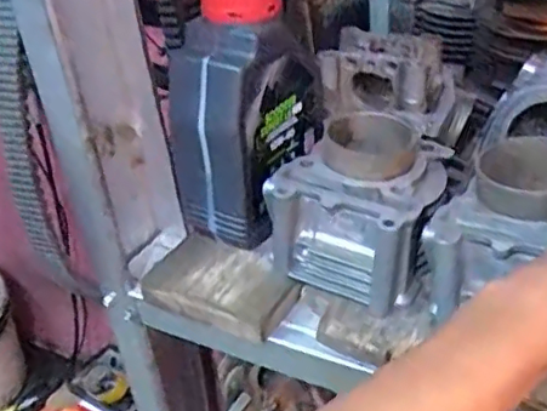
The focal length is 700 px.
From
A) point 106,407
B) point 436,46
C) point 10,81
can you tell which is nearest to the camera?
point 10,81

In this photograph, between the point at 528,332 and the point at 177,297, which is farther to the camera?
the point at 177,297

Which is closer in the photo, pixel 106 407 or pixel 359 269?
pixel 359 269

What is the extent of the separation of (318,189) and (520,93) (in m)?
0.18

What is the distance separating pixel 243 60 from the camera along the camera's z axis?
1.466 ft

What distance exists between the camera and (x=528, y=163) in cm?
46.3

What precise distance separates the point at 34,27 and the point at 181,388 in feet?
1.23

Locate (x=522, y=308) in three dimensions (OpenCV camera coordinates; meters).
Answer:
(0.114, 0.047, 0.324)

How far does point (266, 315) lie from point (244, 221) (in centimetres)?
7.1

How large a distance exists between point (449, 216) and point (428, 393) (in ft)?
0.50

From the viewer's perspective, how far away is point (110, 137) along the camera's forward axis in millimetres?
513

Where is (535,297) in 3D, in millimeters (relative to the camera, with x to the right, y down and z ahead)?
(121, 43, 326)

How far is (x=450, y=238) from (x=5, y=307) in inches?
58.28

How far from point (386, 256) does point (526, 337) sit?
0.14m

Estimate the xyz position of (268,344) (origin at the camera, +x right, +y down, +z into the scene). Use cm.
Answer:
(-0.3, 9.5, 48.4)

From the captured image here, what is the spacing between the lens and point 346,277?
1.555ft

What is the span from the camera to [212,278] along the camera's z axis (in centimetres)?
49.7

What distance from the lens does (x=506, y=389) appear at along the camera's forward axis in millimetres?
310

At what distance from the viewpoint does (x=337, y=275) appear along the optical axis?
1.567 ft

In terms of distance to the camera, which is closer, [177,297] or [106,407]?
[177,297]

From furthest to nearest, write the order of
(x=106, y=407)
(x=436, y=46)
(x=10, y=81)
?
(x=106, y=407) → (x=436, y=46) → (x=10, y=81)

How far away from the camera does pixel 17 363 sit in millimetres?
1769

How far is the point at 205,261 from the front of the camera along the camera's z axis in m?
0.51
